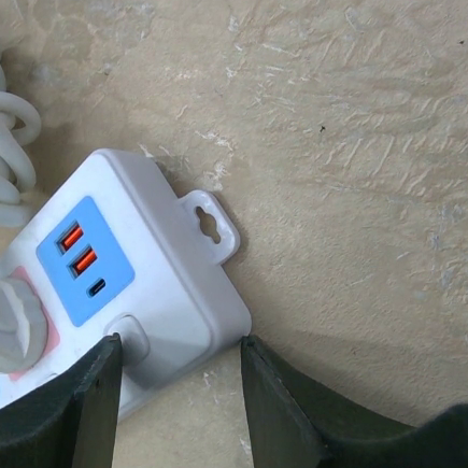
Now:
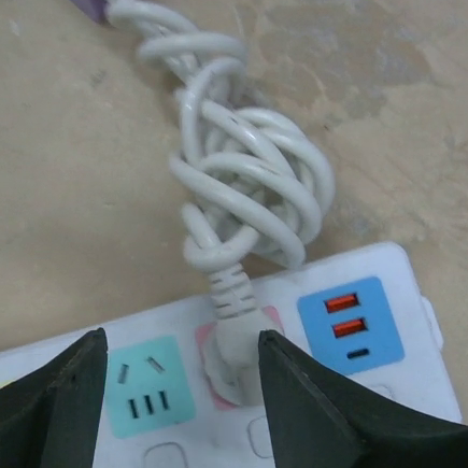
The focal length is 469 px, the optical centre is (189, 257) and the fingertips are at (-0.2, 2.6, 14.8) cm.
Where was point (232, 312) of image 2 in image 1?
out of view
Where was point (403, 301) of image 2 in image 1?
[118, 212]
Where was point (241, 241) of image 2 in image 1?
out of view
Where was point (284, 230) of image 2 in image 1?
out of view
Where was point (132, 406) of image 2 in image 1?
out of view
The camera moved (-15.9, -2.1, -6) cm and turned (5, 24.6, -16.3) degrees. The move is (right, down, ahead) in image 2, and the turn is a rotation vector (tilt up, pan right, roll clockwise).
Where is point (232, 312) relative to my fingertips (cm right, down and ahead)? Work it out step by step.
Same point in image 1: out of view, so can't triangulate
Depth by eye ≈ 15.6 cm
Right of the camera = (x − centre x) × depth / focal length = (232 − 189) × 15.6 / 469 = 1.4 cm
Down from the camera = (y − centre y) × depth / focal length = (312 − 257) × 15.6 / 469 = 1.8 cm
Offset = (right, down, depth) − fingertips = (1.4, 1.8, 15.6) − (-0.2, 2.6, 14.8) = (1.6, -0.8, 0.8) cm
Between the fingers? maybe
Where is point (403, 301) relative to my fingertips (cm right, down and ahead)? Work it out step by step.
Same point in image 1: (118, 212)
Lens distortion: small
With the camera's turn undone = (118, 212) rotated by (-5, -24.6, 16.3) degrees = (-100, 196)
Shift in x = -100 − 403 = -503 px
Pixels from centre = -100 − 189 = -289 px
Depth = (focal length × move right − pixels from centre × move ahead) / shift = (469 × (-15.9) − (-289) × (-6)) / (-503) = (-7457.1 − 1734) / (-503) = -9191.1 / (-503) = 18.3 cm
Right of the camera = (x − centre x) × depth / focal length = (403 − 189) × 18.3 / 469 = 8.4 cm
Down from the camera = (y − centre y) × depth / focal length = (301 − 257) × 18.3 / 469 = 1.7 cm
Offset = (right, down, depth) − fingertips = (8.4, 1.7, 18.3) − (-0.2, 2.6, 14.8) = (8.6, -0.9, 3.5) cm
Between the fingers? no
